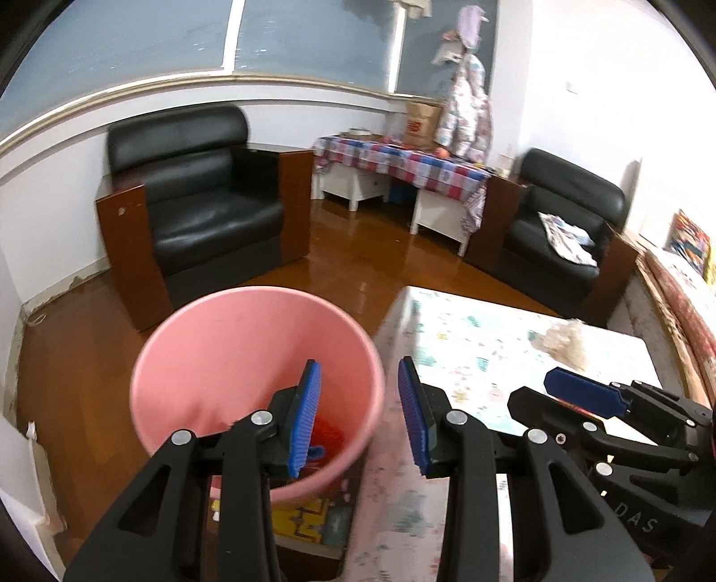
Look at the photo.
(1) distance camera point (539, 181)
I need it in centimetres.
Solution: 141.4cm
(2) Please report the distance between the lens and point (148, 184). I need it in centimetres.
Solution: 90.6cm
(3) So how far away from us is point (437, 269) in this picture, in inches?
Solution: 57.2in
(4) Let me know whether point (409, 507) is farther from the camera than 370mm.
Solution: No
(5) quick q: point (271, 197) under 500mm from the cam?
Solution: No
